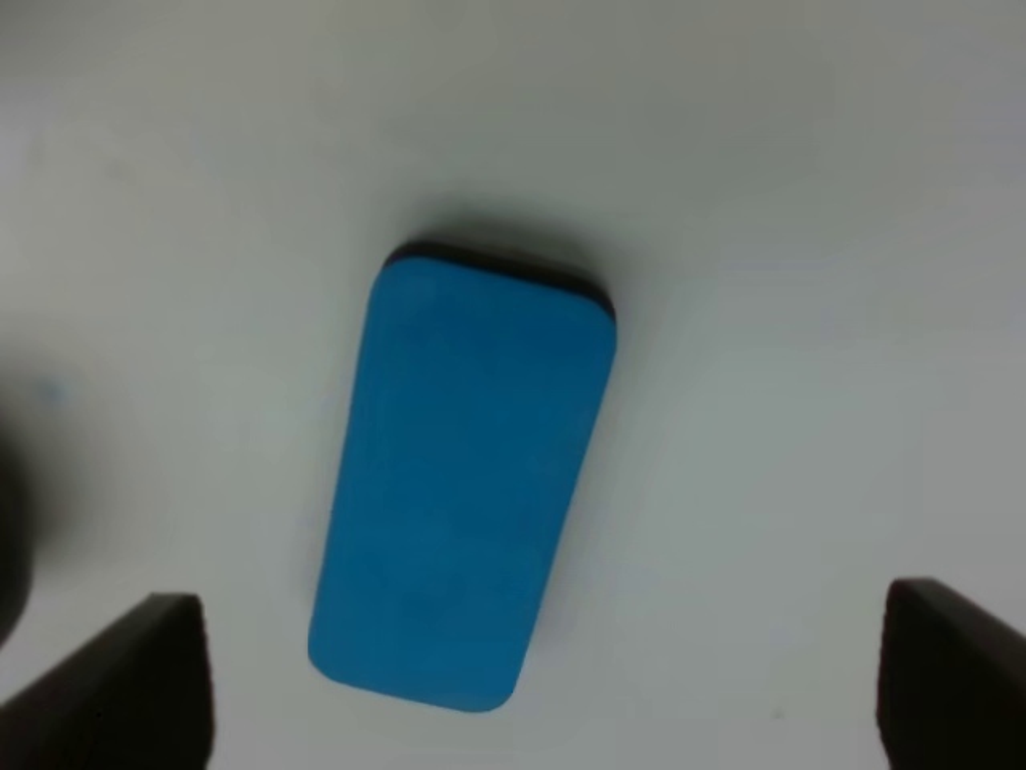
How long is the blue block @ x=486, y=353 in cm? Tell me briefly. Maybe 11.2 cm.
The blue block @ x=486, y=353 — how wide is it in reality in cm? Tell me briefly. Probably around 5.3 cm.
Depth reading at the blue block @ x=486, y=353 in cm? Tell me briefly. Close to 21.1 cm.
